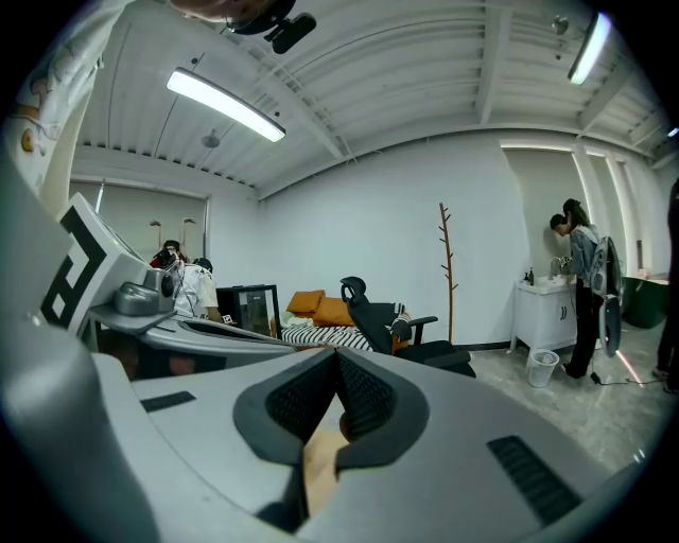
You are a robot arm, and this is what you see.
Q: What depth does the camera see the spot at <306, 304> at?
A: 2.24 metres
Q: Quick one: depth of the spot at <256, 198>?
A: 2.94 metres
Q: camera distance: the spot at <357, 188> less than the spot at <274, 172>? True or false?
A: true
Q: the camera and the spot at <351, 226> less than 3 metres apart? True or false?
A: true
Q: Where along the depth axis is the spot at <431, 137>, counting from the camera?
A: 1.57 metres
